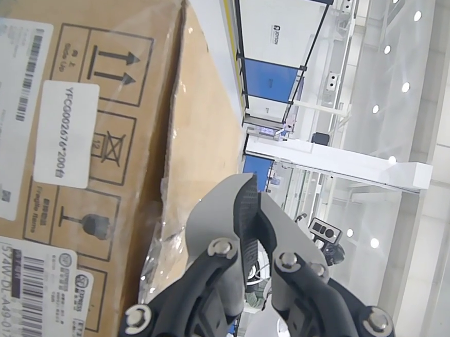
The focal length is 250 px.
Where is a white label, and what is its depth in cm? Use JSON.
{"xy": [69, 105], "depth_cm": 11.0}
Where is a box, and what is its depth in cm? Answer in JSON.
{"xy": [17, 61], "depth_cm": 11.0}
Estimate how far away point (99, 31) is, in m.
0.111
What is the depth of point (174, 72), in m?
0.118
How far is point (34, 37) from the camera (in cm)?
11.1
